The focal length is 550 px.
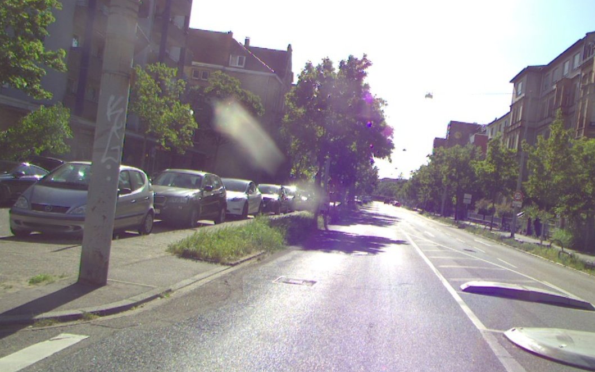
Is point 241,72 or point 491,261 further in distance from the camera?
point 241,72

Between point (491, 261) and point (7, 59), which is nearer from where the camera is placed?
point (491, 261)

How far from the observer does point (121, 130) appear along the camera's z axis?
23.0 feet

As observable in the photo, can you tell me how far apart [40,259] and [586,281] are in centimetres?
1384

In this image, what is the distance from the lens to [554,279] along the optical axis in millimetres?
14455

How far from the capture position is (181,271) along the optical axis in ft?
29.5

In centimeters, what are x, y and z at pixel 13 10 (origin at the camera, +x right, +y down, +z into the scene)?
(-1039, -621, 2235)

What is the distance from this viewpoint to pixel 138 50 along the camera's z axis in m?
7.24

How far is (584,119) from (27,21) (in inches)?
1699

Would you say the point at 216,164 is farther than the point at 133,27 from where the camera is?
Yes

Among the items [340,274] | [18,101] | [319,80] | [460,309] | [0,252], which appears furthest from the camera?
[18,101]

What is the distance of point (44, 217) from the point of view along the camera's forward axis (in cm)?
1106

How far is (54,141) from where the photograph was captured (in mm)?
22732

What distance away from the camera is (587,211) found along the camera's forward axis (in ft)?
110

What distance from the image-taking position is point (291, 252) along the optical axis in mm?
14029

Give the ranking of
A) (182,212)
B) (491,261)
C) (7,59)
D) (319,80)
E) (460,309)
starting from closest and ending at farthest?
1. (460,309)
2. (182,212)
3. (491,261)
4. (7,59)
5. (319,80)

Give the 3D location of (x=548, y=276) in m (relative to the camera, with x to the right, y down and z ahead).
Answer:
(7.10, 2.48, 14.89)

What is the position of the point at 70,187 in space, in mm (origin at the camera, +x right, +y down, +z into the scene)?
(-4431, 53, 11692)

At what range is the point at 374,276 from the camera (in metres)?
10.7

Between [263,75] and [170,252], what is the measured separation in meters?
54.2

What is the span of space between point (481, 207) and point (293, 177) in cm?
2435

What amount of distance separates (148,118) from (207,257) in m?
28.2

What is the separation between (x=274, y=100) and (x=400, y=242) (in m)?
47.1
